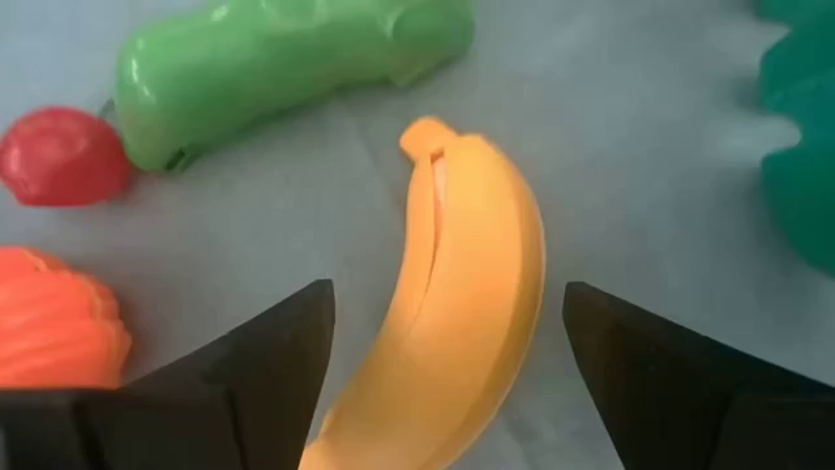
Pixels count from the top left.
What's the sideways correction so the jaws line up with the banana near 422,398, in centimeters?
left: 1.0
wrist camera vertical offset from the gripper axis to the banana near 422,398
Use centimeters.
down: 0.8
